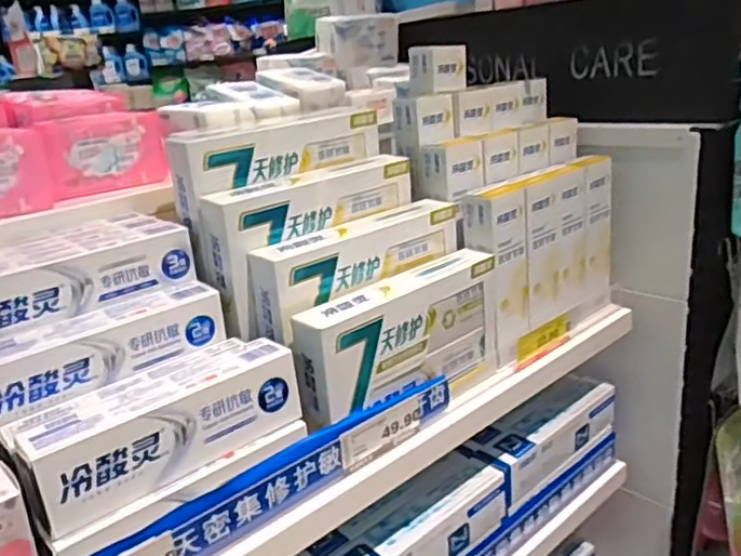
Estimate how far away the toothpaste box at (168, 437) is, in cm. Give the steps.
Endpoints: (28, 481), (290, 350)
Physical size: about 21.3 cm
Apparent size = sqrt((290 - 28)^2 + (481 - 350)^2) = 293 px
Focal length: about 650 px
Depth = focal length * physical size / apparent size = 650 * 21.3 / 293 = 47.3 cm
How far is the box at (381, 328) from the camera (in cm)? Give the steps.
Endpoints: (295, 365), (494, 310)
Physical size: about 19.1 cm
Apparent size = sqrt((494 - 295)^2 + (365 - 310)^2) = 206 px
Depth = focal length * physical size / apparent size = 650 * 19.1 / 206 = 60.3 cm
